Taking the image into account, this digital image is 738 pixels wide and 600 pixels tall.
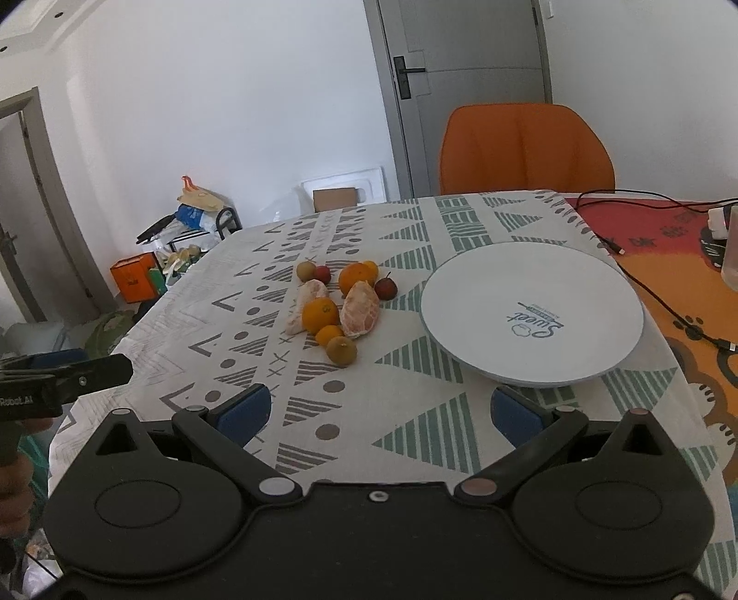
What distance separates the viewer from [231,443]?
0.069m

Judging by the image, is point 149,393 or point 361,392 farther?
point 149,393

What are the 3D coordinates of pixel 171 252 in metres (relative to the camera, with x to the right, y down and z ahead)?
(-1.404, -0.357, 2.015)

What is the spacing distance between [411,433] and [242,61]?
78.74 inches

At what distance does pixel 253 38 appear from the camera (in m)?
1.343

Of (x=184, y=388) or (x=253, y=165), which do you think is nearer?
(x=184, y=388)

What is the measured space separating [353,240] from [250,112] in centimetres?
159.9

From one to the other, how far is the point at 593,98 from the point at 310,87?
53.77 inches

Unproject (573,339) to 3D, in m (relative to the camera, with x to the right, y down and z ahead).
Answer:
(0.173, 0.031, 0.272)

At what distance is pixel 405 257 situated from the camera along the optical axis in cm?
44.7

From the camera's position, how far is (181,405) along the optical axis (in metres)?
0.299

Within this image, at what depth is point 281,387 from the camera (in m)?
0.302

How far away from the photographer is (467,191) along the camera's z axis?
0.784 metres

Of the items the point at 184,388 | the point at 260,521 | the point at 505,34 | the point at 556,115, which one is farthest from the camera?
the point at 505,34

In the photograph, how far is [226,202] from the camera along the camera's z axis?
192.5 centimetres

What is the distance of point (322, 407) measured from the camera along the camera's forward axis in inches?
10.79

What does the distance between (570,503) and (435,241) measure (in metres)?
0.449

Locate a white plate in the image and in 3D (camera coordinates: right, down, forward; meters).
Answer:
(485, 296), at (0.108, -0.009, 0.342)
